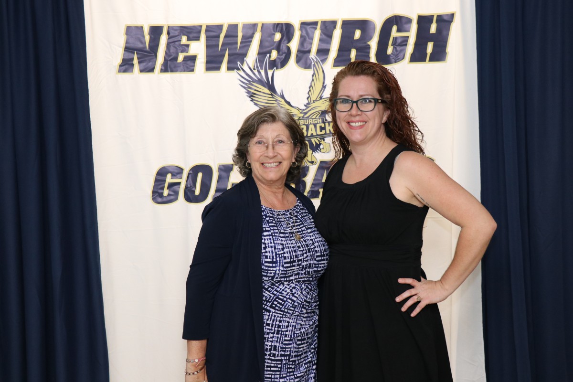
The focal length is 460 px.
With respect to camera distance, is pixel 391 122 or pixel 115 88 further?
pixel 115 88

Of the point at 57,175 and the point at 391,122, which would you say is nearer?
the point at 391,122

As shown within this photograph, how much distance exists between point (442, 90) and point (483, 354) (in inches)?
56.5

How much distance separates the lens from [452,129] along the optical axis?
2.43 m

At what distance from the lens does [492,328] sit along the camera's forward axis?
235 cm

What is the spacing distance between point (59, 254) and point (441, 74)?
2264mm

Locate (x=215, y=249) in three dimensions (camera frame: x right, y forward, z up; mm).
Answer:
(-251, 1611, -208)

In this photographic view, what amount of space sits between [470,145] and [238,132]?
133 centimetres

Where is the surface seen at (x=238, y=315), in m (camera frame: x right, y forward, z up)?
(-0.17, 1.60, -0.44)

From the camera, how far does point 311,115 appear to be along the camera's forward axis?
2.47m

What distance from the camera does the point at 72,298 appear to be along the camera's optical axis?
2.55 m

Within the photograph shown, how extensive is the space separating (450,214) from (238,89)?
54.7 inches

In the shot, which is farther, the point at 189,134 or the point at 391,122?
the point at 189,134

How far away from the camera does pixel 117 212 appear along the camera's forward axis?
2580 millimetres

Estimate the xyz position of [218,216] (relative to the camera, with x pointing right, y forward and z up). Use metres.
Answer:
(-0.24, 1.61, -0.09)

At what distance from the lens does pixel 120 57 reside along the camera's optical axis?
2527 mm

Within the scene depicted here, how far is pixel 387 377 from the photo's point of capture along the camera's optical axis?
161cm

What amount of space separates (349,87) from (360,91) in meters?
0.05

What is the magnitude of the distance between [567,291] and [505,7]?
4.87ft

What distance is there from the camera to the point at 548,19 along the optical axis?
230 centimetres

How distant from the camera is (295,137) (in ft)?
5.91
